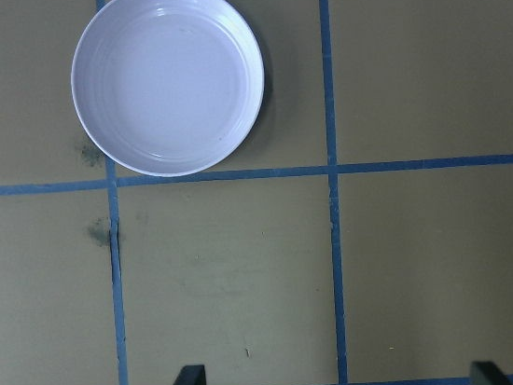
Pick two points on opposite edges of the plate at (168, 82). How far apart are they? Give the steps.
Actual span ≈ 19.9 cm
Edge pixels: (71, 85), (264, 85)
Apparent span = 264 − 71 = 193 px
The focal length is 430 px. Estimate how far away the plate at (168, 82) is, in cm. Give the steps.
Distance = focal length × actual span / apparent span = 430 × 19.9 / 193 = 44.3 cm
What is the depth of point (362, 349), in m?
0.472
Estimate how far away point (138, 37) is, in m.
0.460
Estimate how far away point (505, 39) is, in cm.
46.0
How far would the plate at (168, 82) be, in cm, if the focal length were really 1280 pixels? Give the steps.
Distance = focal length × actual span / apparent span = 1280 × 19.9 / 193 = 132.0 cm
